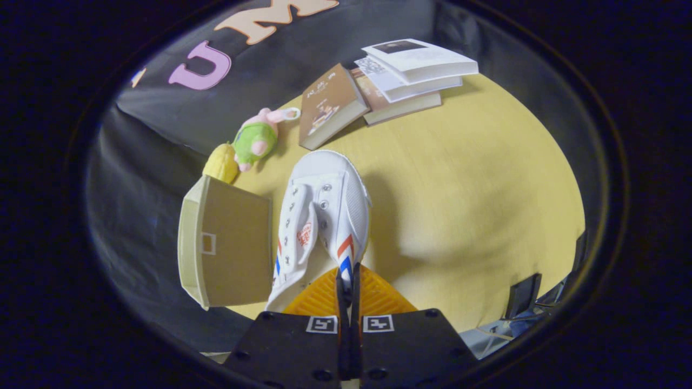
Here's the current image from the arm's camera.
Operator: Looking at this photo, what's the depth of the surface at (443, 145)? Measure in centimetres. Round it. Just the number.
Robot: 26
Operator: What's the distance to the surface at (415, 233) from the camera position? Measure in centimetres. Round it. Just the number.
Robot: 25
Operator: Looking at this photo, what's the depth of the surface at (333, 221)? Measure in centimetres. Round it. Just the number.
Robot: 14
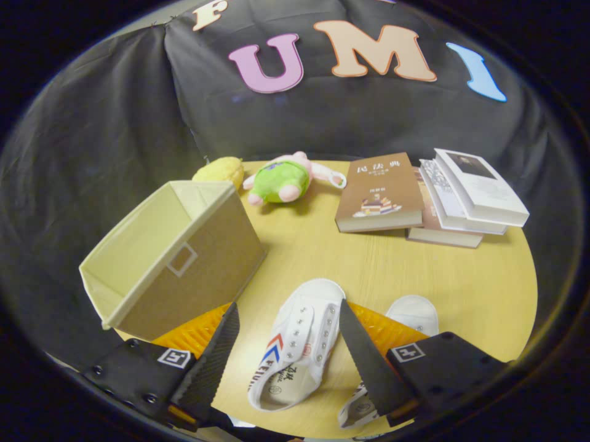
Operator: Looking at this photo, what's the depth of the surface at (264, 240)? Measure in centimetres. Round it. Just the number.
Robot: 42
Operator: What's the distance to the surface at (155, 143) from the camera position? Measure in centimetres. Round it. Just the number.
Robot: 69
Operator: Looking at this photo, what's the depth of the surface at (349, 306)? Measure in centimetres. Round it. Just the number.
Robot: 13
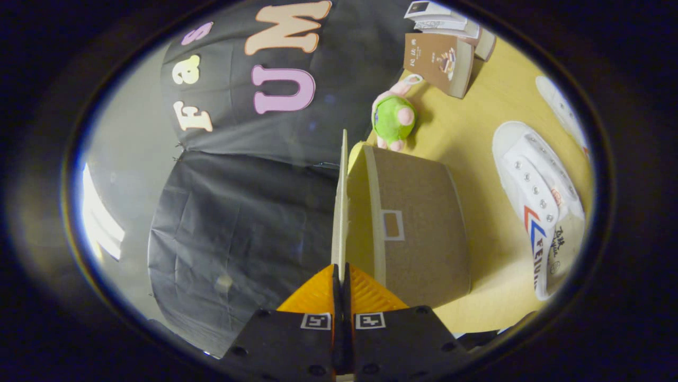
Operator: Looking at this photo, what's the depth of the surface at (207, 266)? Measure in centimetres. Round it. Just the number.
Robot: 60
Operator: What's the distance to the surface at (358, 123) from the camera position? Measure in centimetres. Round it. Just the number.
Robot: 79
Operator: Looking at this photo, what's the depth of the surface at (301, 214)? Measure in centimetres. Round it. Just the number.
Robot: 88
